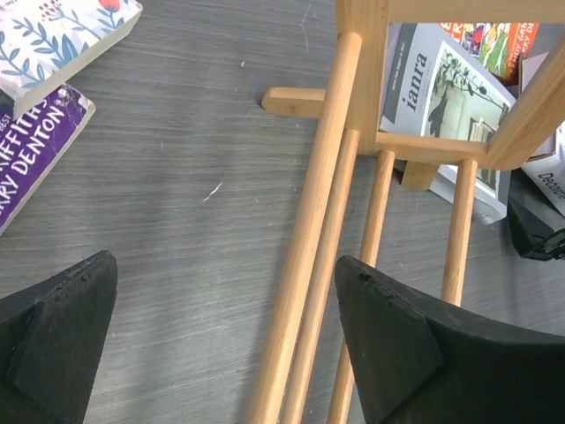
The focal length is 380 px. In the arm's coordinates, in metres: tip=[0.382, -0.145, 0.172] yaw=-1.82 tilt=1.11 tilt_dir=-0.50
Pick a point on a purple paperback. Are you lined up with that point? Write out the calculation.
Purple paperback: pixel (9, 150)
Going straight down, the gripper lands at: (135, 270)
Gap right in the picture ~ -0.088 m
Gap up in the picture ~ 0.071 m
Picture right, in the arm's axes = (cos(yaw), sin(yaw)) = (cos(-1.82), sin(-1.82)) = (-0.247, -0.969)
Picture up, in the arm's axes = (-sin(yaw), cos(yaw)) = (0.969, -0.247)
Move = gap right * picture right + gap up * picture up = -0.088 * (-0.247, -0.969) + 0.071 * (0.969, -0.247) = (0.091, 0.068) m
Target = tip + move = (0.382, -0.145) + (0.091, 0.068) = (0.473, -0.077) m
Distance to move = sqrt(0.091**2 + 0.068**2) = 0.114 m
Lined up (within 0.02 m)? 0.114 >= 0.02, so no
